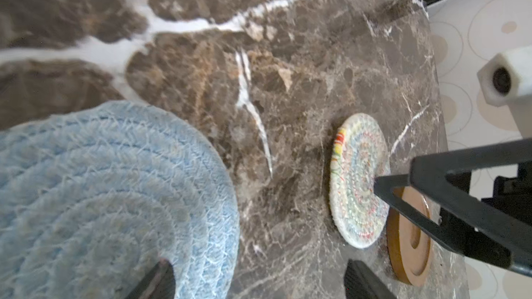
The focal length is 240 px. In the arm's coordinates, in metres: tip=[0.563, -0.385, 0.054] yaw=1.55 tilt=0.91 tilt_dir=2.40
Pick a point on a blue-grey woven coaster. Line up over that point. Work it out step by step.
Blue-grey woven coaster: pixel (67, 213)
Going straight down, the gripper lands at: (221, 261)
Offset right in the image ≈ -0.060 m
Offset up in the image ≈ 0.026 m
Image right, in the arm's axes = (cos(yaw), sin(yaw)) = (cos(1.55), sin(1.55)) = (0.021, 1.000)
Image up, in the arm's axes = (-sin(yaw), cos(yaw)) = (-1.000, 0.021)
Move = offset right * image right + offset up * image up = -0.060 * (0.021, 1.000) + 0.026 * (-1.000, 0.021) = (-0.027, -0.059) m
New position = tip + move = (0.563, -0.385) + (-0.027, -0.059) = (0.536, -0.444) m
Distance to move = sqrt((-0.027)^2 + (-0.059)^2) = 0.065 m
Lined up before the move (within 0.02 m)? 0.065 >= 0.02, so no
